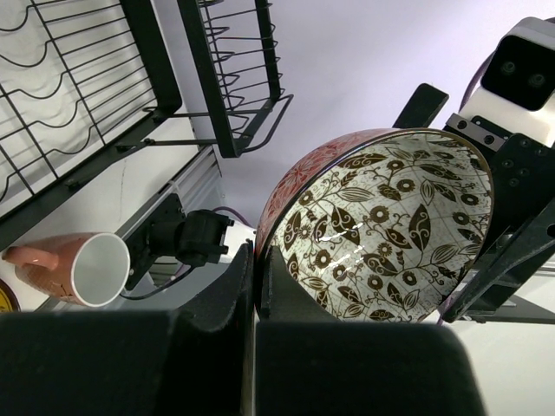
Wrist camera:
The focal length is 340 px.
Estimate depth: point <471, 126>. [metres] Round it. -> 0.23 metres
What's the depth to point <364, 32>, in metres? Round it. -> 0.59 metres
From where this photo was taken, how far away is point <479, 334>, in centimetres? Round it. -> 103 centimetres
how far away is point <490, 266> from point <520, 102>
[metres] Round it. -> 0.12 metres
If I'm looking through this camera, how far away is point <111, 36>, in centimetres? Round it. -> 48 centimetres
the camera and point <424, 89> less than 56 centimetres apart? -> Yes
